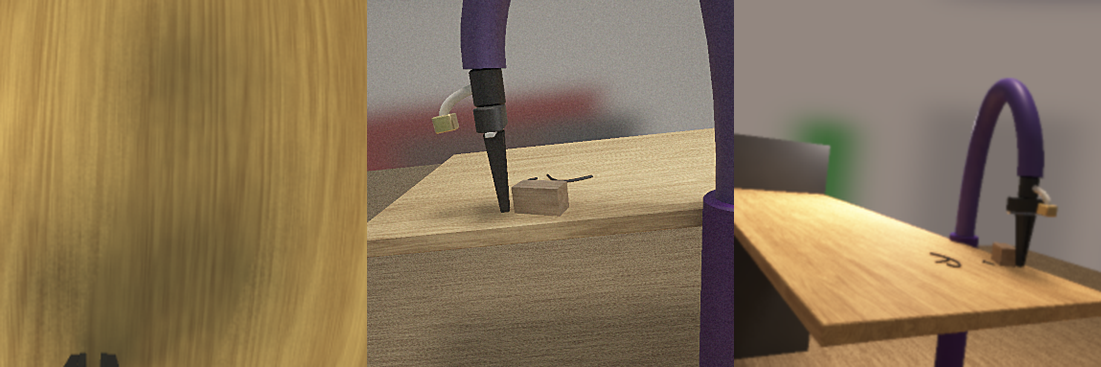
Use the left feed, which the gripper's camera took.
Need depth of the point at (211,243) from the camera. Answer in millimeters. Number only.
136

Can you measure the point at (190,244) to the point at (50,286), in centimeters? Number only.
4.9

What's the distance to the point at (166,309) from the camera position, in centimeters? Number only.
13.5

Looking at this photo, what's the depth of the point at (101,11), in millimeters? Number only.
129

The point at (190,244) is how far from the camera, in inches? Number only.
5.3

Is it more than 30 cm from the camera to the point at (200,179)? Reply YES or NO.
NO

